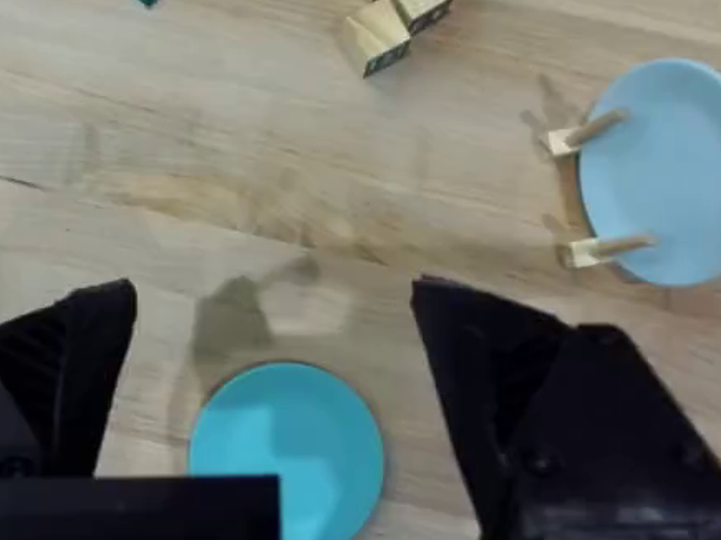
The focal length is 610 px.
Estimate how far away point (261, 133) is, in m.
0.381
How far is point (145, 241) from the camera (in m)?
0.377
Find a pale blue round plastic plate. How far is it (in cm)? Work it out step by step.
Position in the image: (287, 424)
Endpoints: (222, 386), (367, 517)
Apparent span = √((367 - 222)² + (517 - 386)²) = 195 px
Real span ≈ 11.4 cm
Distance = focal length · real span / apparent span = 610 · 11.4 / 195 = 35.7 cm
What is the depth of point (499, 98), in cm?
37.9
